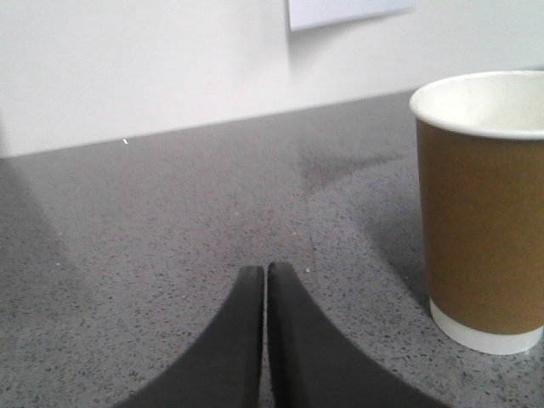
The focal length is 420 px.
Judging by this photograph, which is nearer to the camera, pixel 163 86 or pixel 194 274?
pixel 194 274

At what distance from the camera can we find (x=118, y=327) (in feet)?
0.865

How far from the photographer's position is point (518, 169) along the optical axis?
163 mm

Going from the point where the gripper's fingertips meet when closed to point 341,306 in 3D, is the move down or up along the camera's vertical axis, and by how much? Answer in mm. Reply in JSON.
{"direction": "down", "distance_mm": 44}

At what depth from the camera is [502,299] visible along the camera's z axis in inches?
7.81

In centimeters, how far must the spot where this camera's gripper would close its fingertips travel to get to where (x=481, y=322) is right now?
14.5

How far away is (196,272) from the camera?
303mm

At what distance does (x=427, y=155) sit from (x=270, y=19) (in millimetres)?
434

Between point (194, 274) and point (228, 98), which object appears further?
point (228, 98)

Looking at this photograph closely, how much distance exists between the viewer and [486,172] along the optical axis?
0.170m

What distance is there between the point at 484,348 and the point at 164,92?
502 mm

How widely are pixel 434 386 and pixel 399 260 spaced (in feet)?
0.311

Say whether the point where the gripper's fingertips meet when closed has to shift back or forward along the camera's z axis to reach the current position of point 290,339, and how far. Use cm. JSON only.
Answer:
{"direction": "back", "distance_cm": 4.2}

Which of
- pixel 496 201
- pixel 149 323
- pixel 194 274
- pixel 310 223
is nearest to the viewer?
pixel 496 201

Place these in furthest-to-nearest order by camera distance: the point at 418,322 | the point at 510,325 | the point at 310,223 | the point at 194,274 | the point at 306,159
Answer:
the point at 306,159
the point at 310,223
the point at 194,274
the point at 418,322
the point at 510,325

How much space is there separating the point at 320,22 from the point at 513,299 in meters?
0.442

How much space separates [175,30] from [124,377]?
0.454 meters

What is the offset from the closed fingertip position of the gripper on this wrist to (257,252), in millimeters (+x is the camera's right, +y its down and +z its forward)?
(-3, 21, 193)

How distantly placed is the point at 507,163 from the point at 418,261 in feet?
0.439

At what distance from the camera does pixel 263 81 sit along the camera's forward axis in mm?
604

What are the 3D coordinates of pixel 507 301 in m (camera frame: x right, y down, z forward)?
(0.115, 0.054, 0.198)

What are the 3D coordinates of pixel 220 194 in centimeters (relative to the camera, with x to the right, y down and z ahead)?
(-4.0, 0.9, 40.4)

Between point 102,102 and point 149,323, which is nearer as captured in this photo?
point 149,323

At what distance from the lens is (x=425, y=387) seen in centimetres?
20.4

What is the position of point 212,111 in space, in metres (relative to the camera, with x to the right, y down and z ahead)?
(-0.073, -0.108, 0.614)

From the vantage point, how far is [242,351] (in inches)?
2.92

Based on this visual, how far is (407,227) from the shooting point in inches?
12.52
